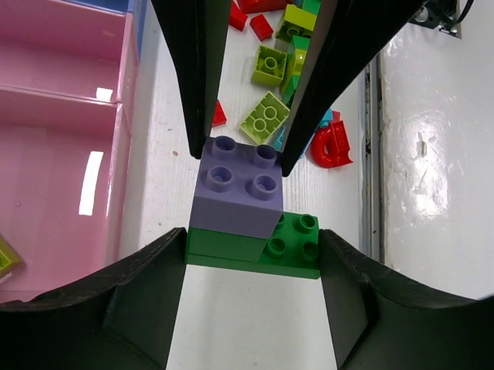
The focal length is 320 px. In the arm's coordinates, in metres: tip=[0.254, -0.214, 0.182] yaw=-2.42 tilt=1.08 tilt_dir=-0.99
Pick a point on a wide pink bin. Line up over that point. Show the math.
Wide pink bin: at (69, 57)
Going straight down, the gripper lands at: (251, 235)
Offset right in the picture ≈ -0.138 m
Offset up in the picture ≈ 0.172 m
Picture right, in the arm's axes = (cos(yaw), sin(yaw)) = (cos(-2.42), sin(-2.42)) = (-0.751, -0.661)
Picture up, in the arm's axes = (-sin(yaw), cos(yaw)) = (0.661, -0.751)
Move = offset right × picture right + offset up × picture up = -0.138 × (-0.751, -0.661) + 0.172 × (0.661, -0.751) = (0.217, -0.038) m
Goal = tip + move = (0.254, -0.214) + (0.217, -0.038) = (0.471, -0.252) m
Distance to move = √(0.217² + (-0.038)²) = 0.220 m
Lined up to begin with (within 0.02 m)? 0.220 ≥ 0.02, so no
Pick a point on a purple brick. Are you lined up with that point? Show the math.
Purple brick: at (238, 193)
Going straight down, the gripper lands at: (251, 235)
Offset right in the picture ≈ -0.014 m
Offset up in the picture ≈ 0.012 m
Picture right, in the arm's axes = (cos(yaw), sin(yaw)) = (cos(-2.42), sin(-2.42)) = (-0.751, -0.661)
Picture up, in the arm's axes = (-sin(yaw), cos(yaw)) = (0.661, -0.751)
Move = offset right × picture right + offset up × picture up = -0.014 × (-0.751, -0.661) + 0.012 × (0.661, -0.751) = (0.018, 0.000) m
Goal = tip + move = (0.254, -0.214) + (0.018, 0.000) = (0.272, -0.214) m
Distance to move = √(0.018² + 0.000²) = 0.018 m
Lined up (within 0.02 m)? 0.018 < 0.02, so yes
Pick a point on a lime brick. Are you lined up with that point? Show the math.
Lime brick: at (271, 60)
Going straight down, the gripper lands at: (251, 235)
Offset right in the picture ≈ 0.055 m
Offset up in the picture ≈ 0.193 m
Picture right, in the arm's axes = (cos(yaw), sin(yaw)) = (cos(-2.42), sin(-2.42)) = (-0.751, -0.661)
Picture up, in the arm's axes = (-sin(yaw), cos(yaw)) = (0.661, -0.751)
Move = offset right × picture right + offset up × picture up = 0.055 × (-0.751, -0.661) + 0.193 × (0.661, -0.751) = (0.086, -0.181) m
Goal = tip + move = (0.254, -0.214) + (0.086, -0.181) = (0.340, -0.395) m
Distance to move = √(0.086² + (-0.181)²) = 0.200 m
Lined up (within 0.02 m)? 0.200 ≥ 0.02, so no
